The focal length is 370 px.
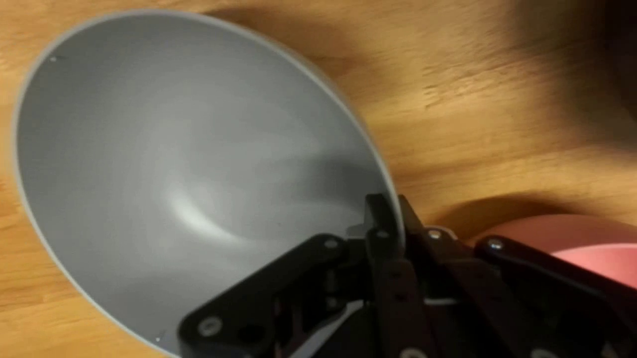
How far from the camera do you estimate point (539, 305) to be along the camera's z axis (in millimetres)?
107

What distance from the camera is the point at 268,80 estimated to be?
167 mm

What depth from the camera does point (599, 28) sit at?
17.7 centimetres

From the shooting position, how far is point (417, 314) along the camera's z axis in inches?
3.16

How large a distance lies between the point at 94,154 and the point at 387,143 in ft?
0.51

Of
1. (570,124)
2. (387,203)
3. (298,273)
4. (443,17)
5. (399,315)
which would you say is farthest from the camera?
(570,124)

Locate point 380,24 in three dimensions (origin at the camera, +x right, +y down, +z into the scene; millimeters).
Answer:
(30, -78, 182)

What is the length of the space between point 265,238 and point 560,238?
6.15 inches

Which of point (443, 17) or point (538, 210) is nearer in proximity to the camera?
point (443, 17)

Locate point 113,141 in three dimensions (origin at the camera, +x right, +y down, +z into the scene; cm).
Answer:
(-10.5, -2.0, 18.6)

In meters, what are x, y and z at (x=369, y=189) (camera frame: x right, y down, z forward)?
(0.024, 0.004, 0.177)

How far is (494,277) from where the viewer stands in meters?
0.10

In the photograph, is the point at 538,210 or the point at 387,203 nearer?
the point at 387,203

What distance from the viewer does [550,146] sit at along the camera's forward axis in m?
0.21

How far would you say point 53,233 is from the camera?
0.18m

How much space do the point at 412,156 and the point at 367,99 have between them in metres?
0.04

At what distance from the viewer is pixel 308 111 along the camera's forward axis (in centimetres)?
17.2

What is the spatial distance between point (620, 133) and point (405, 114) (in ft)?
0.39

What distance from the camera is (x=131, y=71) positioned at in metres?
0.16

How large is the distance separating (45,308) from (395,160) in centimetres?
29.0

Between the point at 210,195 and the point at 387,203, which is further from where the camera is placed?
the point at 210,195

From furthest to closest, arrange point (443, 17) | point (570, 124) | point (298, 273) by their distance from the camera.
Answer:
1. point (570, 124)
2. point (443, 17)
3. point (298, 273)

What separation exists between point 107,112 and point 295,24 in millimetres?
101
